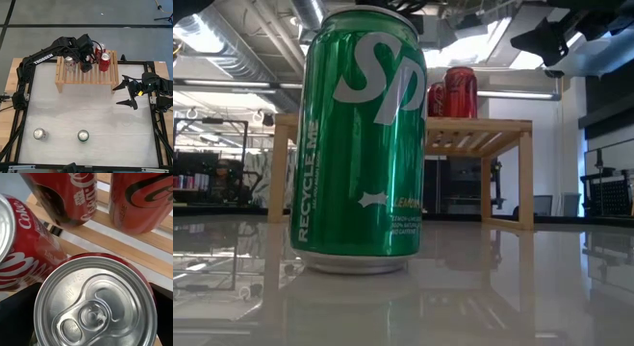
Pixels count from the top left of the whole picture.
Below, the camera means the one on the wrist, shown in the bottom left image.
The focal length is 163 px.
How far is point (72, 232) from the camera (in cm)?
21.1
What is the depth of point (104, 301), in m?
0.070
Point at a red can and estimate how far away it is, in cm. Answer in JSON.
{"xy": [96, 306], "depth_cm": 6.9}
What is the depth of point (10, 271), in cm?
8.8
